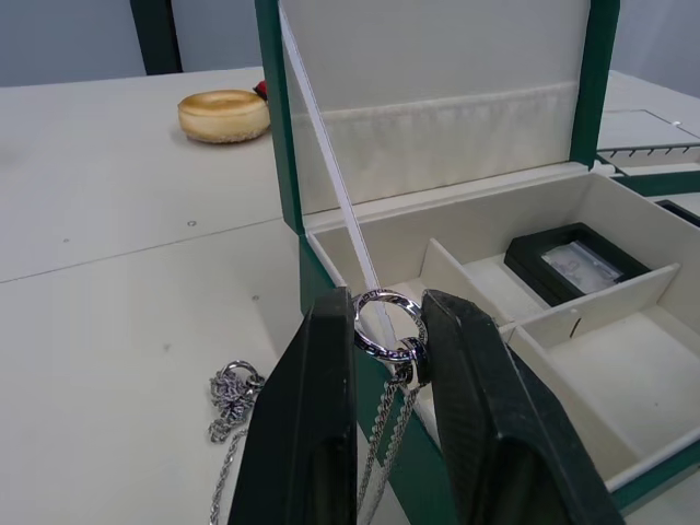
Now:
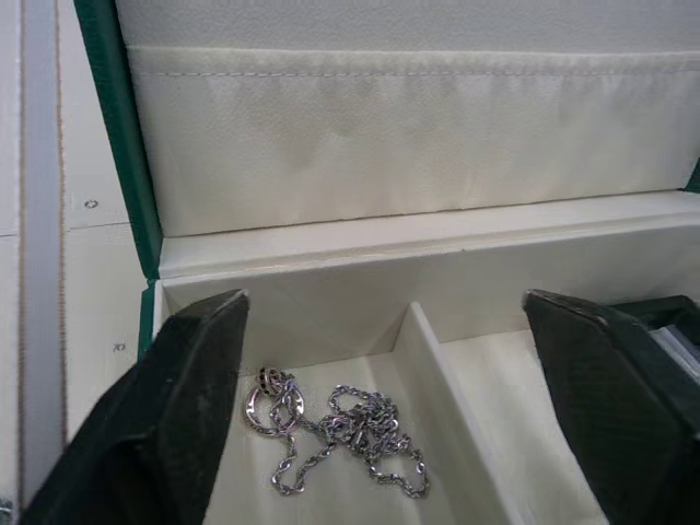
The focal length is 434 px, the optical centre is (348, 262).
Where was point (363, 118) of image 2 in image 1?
[393, 139]
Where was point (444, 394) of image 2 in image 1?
[460, 279]
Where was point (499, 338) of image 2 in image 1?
[479, 264]
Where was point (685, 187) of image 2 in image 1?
[569, 159]
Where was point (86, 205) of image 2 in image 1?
[185, 227]
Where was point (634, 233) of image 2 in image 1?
[543, 185]
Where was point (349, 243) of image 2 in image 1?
[393, 208]
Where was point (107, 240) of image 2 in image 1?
[211, 245]
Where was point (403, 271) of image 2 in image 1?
[425, 219]
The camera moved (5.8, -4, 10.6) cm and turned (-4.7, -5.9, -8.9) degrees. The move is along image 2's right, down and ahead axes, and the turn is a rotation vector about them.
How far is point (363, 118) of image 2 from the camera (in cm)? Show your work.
In image 1: (393, 139)
Lens distortion: small
Corrected for the turn = (393, 139) rotated by (4.7, 5.9, 8.9) degrees = (463, 109)
Shift in x = 463 − 363 = 100 px
Pixels from centre = 463 − 348 = 115 px
Depth = (focal length × move right − pixels from centre × move ahead) ÷ shift = (434 × 5.8 − 115 × 10.6) ÷ 100 = (2517.2 − 1219) ÷ 100 = 1298.2 ÷ 100 = 13.0 cm
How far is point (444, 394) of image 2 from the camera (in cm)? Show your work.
In image 1: (460, 279)
Lens distortion: small
Corrected for the turn = (460, 279) rotated by (4.7, 5.9, 8.9) degrees = (507, 265)
Shift in y = 265 − 394 = -129 px
Pixels from centre = 265 − 262 = 3 px
Depth = (focal length × move down − pixels from centre × move ahead) ÷ shift = (434 × (-4) − 3 × 10.6) ÷ (-129) = (-1736 − 31.8) ÷ (-129) = -1767.8 ÷ (-129) = 13.7 cm
